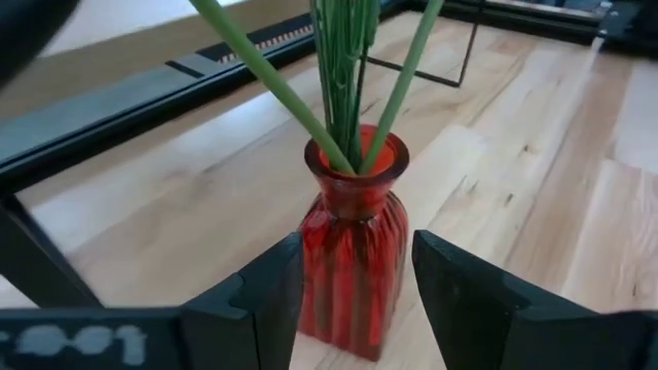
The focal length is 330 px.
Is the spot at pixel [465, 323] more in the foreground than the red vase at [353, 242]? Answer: yes
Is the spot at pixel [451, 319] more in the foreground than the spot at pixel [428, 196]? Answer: yes
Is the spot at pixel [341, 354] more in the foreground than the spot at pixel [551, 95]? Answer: yes
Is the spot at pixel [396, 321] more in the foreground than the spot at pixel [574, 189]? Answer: yes
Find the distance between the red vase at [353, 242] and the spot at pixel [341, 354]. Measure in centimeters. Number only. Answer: 7.7
